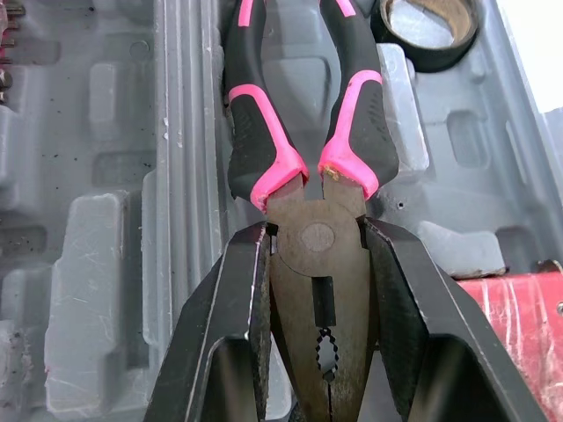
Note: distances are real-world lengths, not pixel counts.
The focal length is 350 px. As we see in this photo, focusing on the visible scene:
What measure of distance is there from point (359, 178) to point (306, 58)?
0.062 metres

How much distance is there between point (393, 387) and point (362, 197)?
45 millimetres

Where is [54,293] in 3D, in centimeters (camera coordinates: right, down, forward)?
(-6.8, 2.4, 10.1)

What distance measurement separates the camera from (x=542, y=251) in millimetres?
112

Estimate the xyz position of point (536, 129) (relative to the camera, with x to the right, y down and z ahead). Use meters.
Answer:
(0.087, -0.028, 0.118)

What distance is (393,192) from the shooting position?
11.6 cm

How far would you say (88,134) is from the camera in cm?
12.1

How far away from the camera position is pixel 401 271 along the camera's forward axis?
67 mm

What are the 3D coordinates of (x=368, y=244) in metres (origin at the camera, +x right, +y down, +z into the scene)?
(0.021, 0.008, 0.087)

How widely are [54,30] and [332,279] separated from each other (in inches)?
5.59

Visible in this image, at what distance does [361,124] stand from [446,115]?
0.150 feet

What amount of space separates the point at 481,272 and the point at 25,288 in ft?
0.469

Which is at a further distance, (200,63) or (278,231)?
(200,63)

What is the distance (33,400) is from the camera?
100 mm

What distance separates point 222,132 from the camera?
0.377 ft

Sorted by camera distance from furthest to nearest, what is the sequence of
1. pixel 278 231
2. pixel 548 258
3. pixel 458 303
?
pixel 548 258 → pixel 278 231 → pixel 458 303

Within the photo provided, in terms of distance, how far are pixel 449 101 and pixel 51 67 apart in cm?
14.8

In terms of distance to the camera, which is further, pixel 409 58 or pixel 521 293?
pixel 409 58

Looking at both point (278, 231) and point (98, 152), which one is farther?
point (98, 152)

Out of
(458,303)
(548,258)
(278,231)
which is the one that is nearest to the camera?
(458,303)

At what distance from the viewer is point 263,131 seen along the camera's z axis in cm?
10.0

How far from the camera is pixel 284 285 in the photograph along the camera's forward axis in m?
0.083

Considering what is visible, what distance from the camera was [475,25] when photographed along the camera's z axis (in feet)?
0.427
